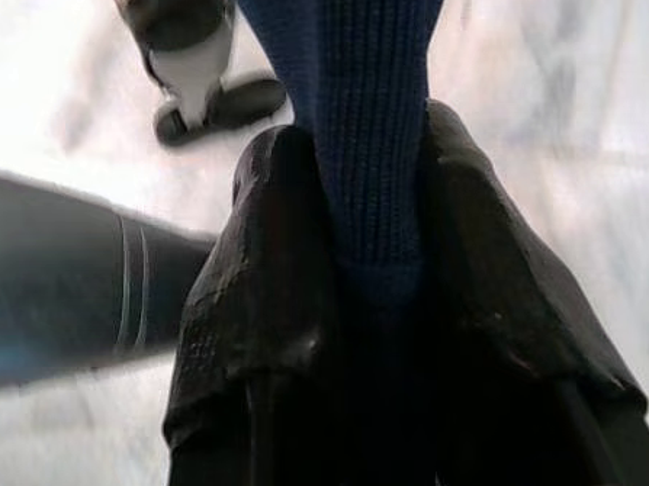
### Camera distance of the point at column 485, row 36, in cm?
78.3 centimetres

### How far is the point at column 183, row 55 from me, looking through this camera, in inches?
17.7 inches

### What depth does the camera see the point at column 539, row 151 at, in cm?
76.9 centimetres

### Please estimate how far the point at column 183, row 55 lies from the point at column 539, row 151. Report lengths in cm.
50.7 centimetres

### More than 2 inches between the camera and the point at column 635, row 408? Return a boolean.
true

